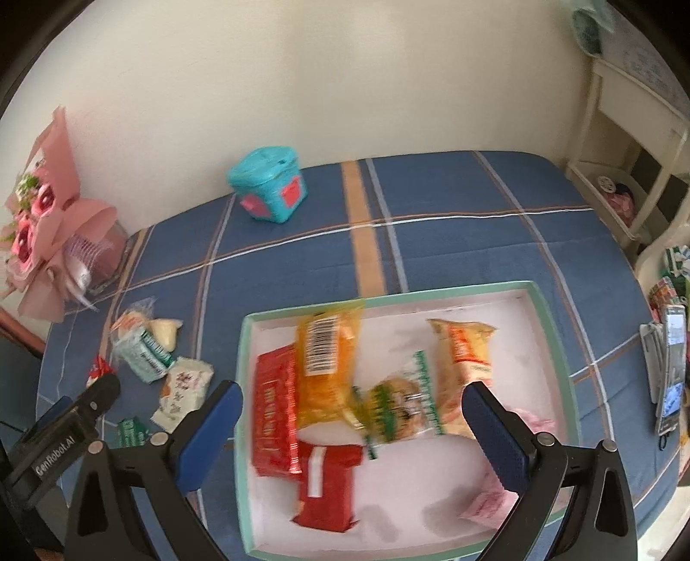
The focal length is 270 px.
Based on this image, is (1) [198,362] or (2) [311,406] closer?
(2) [311,406]

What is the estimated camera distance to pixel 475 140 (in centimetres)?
37.4

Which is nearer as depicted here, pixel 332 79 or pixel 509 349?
pixel 509 349

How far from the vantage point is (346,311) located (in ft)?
0.72

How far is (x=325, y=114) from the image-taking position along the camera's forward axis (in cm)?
33.0

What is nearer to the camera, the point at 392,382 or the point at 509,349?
the point at 392,382

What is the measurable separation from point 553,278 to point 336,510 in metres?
0.33

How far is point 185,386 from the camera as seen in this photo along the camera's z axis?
229 millimetres

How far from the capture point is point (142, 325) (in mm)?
228

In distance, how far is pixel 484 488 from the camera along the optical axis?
0.16 meters

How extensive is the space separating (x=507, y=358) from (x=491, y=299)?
2.44 inches

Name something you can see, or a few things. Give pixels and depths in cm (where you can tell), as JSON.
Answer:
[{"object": "pale yellow pack", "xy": [466, 358], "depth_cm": 18.4}, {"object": "mint-rimmed white tray", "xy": [552, 328], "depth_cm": 19.8}, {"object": "cream shelf", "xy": [625, 173]}, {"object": "phone", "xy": [671, 367]}, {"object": "orange pack", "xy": [328, 367], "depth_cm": 19.0}, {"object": "green-striped cookie pack", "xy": [401, 410], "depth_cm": 17.6}]

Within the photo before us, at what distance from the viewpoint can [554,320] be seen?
0.745 feet

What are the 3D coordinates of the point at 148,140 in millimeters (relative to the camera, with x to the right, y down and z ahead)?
(-338, -275, 285)

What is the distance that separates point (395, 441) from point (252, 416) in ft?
0.43

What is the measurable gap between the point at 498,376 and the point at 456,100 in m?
0.41

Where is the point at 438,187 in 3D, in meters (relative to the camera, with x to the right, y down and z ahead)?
(0.129, -0.167, 0.342)

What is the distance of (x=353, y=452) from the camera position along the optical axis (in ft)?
0.63
